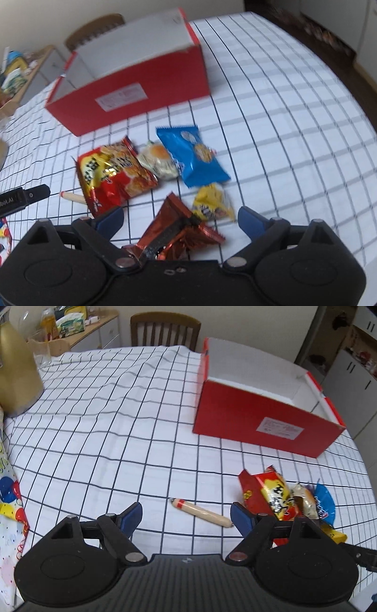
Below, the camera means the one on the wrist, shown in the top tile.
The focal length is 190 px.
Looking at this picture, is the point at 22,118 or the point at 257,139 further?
the point at 22,118

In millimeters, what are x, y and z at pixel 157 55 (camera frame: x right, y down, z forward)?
(-41, -132, 229)

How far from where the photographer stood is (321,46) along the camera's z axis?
1458 mm

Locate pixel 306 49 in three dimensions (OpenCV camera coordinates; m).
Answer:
(0.289, -0.258, 0.343)

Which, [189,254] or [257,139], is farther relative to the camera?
[257,139]

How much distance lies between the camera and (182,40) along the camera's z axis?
1.338 ft

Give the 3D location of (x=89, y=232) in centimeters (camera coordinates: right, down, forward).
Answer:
(-4.5, 3.5, 7.1)

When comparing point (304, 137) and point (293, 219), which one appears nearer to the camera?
point (293, 219)

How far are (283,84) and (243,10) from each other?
1.157 m

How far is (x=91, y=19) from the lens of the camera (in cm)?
84.7

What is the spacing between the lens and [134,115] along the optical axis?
332 mm

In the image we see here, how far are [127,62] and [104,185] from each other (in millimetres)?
354

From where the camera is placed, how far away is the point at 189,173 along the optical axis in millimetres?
206

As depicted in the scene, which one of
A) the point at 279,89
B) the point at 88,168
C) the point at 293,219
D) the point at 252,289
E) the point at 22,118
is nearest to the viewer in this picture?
the point at 252,289

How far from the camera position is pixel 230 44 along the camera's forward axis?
0.392m

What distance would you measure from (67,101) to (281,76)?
387mm

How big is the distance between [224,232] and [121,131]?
242 mm

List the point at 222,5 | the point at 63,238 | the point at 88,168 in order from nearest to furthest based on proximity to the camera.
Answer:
1. the point at 63,238
2. the point at 88,168
3. the point at 222,5

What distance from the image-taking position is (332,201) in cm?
18.9

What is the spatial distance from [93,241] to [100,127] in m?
0.321

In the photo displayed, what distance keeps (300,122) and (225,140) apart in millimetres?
126

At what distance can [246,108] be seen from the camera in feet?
0.948

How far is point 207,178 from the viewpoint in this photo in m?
0.216
